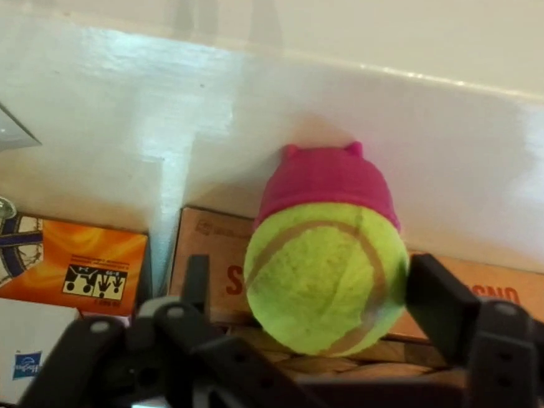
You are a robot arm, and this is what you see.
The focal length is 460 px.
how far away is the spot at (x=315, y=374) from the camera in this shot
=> roughly 20.8 cm
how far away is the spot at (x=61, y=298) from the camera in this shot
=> roughly 24.1 cm
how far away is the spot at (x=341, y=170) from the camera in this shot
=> roughly 18.3 cm
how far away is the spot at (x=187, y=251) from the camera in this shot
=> roughly 23.4 cm
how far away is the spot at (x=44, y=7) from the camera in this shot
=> roughly 14.4 cm
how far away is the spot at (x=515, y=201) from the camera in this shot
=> roughly 22.8 cm
